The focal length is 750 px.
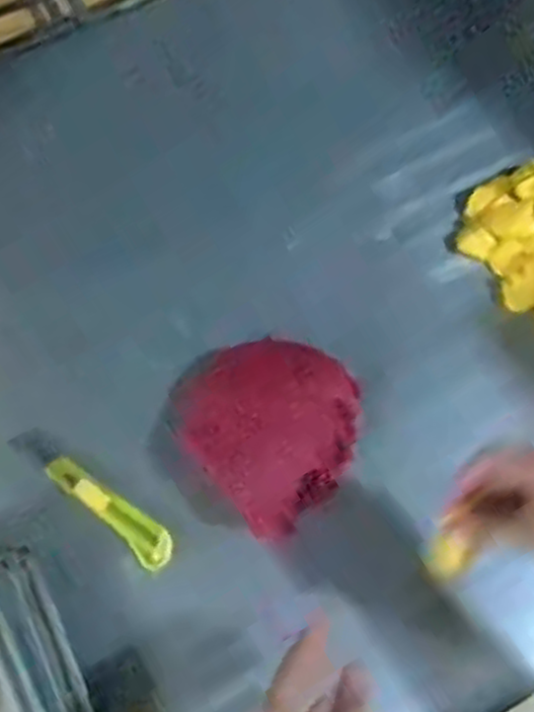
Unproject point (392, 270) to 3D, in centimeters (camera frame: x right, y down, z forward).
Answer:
(13.2, -8.9, 80.6)

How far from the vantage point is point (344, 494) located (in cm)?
63.6

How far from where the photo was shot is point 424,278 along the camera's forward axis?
2.600 feet

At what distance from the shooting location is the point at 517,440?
2.485ft

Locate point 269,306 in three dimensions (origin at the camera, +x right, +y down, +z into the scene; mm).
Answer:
(4, -55, 879)

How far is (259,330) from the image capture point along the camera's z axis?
34.56 inches

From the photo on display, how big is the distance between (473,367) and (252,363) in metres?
0.255

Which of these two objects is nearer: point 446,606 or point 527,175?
point 446,606

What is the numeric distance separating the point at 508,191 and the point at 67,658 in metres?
0.570

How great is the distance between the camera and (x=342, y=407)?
0.660 m

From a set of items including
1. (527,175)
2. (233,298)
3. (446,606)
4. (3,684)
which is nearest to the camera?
(3,684)

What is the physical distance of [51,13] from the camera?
2.829ft

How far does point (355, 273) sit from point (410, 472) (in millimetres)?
225

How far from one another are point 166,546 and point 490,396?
36.9 cm

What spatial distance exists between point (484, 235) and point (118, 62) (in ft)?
1.561

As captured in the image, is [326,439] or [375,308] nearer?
[326,439]

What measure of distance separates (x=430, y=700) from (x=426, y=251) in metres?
0.437

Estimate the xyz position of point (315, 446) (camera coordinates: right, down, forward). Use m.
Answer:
(0.042, 0.080, 0.647)

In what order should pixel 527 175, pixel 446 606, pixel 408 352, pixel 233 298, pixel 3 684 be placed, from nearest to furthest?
pixel 3 684, pixel 446 606, pixel 527 175, pixel 408 352, pixel 233 298

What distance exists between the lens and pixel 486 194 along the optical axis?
742mm

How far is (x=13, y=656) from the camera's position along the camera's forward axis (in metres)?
0.550

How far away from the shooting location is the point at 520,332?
0.723 metres

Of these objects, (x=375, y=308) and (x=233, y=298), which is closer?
(x=375, y=308)
